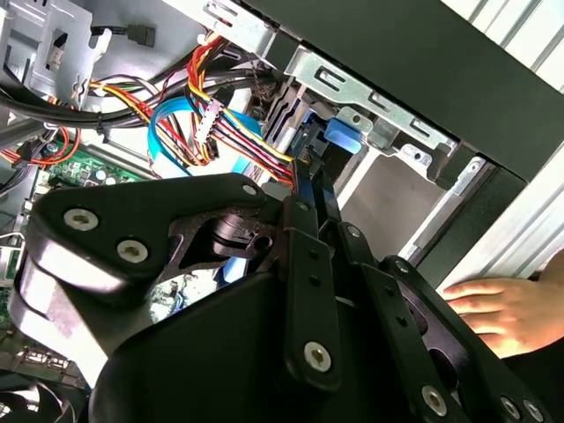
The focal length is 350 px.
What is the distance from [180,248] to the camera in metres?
0.097

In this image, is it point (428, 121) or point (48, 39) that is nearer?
point (428, 121)

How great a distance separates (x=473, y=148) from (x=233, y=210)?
0.114 metres

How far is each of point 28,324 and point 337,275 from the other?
8.3cm

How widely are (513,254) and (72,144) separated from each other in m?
0.470

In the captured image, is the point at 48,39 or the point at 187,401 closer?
the point at 187,401

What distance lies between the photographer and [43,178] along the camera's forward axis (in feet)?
0.974

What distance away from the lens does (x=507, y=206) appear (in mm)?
164

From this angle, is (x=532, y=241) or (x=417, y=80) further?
(x=532, y=241)

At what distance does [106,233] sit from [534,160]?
0.571 feet

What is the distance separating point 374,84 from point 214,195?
8.2cm

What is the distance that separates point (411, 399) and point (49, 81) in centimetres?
27.0

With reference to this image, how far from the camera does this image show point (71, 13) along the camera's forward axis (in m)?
0.213

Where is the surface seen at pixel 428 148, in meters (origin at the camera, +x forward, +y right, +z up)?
(0.165, 0.070, 0.029)

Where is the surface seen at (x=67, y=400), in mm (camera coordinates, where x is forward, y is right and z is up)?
(330, -205, -183)

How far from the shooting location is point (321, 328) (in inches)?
2.84

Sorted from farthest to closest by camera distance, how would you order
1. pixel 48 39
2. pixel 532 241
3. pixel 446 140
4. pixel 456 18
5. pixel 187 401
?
pixel 532 241 → pixel 48 39 → pixel 446 140 → pixel 456 18 → pixel 187 401

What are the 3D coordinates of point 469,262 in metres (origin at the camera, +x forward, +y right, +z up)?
(0.399, 0.217, -0.060)

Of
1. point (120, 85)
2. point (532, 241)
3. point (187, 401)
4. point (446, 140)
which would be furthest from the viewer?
point (532, 241)

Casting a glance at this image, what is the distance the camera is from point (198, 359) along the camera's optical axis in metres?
0.063

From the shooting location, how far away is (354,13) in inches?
4.92

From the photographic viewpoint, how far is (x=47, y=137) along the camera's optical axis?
27.0 cm

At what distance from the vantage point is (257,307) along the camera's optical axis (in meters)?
0.080
